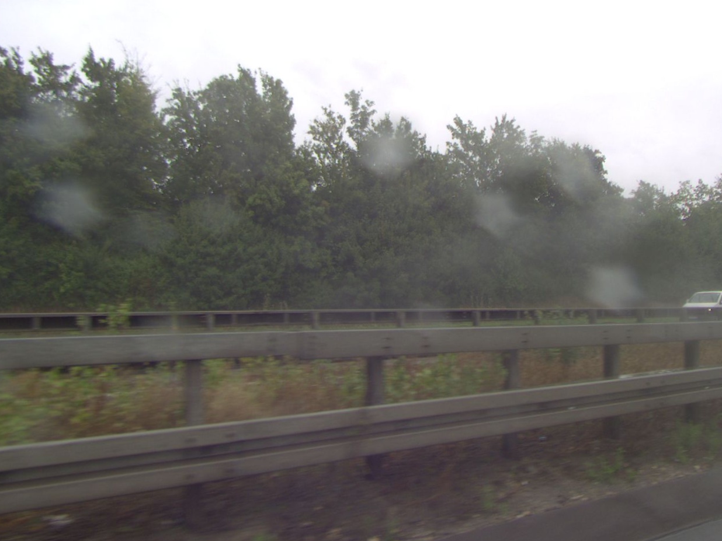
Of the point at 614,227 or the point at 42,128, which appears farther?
the point at 614,227

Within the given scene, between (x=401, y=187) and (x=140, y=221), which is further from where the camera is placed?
(x=401, y=187)

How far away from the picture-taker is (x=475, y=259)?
121ft

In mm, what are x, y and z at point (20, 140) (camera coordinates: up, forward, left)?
(5380, 25082, 14627)

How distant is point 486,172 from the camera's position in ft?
135

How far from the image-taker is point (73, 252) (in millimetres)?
25308

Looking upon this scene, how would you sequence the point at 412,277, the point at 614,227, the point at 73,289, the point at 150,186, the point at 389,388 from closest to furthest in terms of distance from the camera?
the point at 389,388 < the point at 73,289 < the point at 150,186 < the point at 412,277 < the point at 614,227

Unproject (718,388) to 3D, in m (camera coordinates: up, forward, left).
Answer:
(-1.16, 5.78, -3.65)

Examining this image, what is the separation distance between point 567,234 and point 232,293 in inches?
1026

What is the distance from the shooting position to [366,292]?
102ft

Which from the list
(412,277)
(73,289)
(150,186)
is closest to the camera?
(73,289)

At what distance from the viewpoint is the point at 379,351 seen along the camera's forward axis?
414cm

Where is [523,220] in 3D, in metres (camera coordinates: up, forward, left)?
(3.38, 40.00, -11.38)

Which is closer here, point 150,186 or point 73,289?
point 73,289

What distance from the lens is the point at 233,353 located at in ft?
11.6

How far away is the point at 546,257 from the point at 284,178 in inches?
823

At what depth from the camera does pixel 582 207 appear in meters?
44.3

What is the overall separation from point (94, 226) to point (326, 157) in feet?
50.6

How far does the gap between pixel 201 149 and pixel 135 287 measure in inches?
324

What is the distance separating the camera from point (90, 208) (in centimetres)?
2699

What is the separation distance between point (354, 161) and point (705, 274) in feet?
113

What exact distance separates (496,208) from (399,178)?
273 inches

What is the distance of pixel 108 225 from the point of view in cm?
2770
